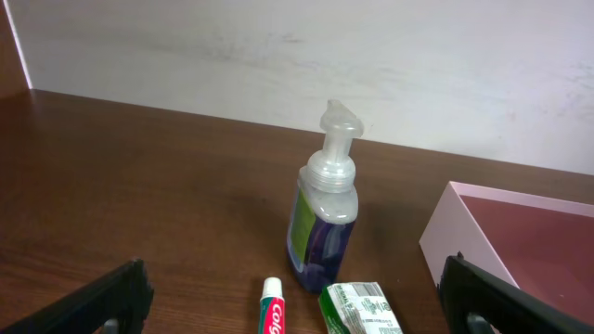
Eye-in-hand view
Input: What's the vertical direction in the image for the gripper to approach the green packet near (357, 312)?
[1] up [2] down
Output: 2
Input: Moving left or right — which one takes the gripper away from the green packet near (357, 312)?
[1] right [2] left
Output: 2
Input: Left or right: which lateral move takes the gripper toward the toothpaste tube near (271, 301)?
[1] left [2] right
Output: 1
